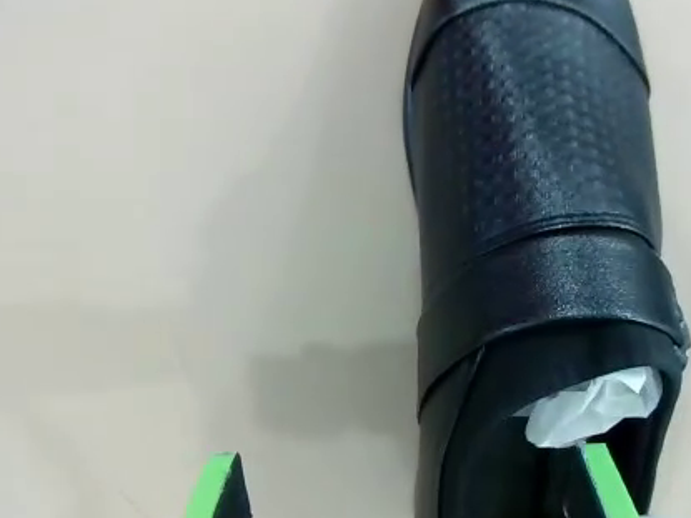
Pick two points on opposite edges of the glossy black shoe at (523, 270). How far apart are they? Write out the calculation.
True size ≈ 6.6 cm
Edge pixels: (424, 273), (665, 266)
Size in the image = √((665 - 424)² + (273 - 266)²) = 241 px
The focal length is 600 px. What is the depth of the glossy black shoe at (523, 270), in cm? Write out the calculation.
Depth = focal length × true size / size in the image = 600 × 6.6 / 241 = 16.4 cm
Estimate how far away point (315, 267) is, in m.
0.215
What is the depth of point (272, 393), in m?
0.222
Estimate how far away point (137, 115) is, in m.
0.199
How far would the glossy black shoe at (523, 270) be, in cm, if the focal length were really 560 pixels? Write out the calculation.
Depth = focal length × true size / size in the image = 560 × 6.6 / 241 = 15.3 cm
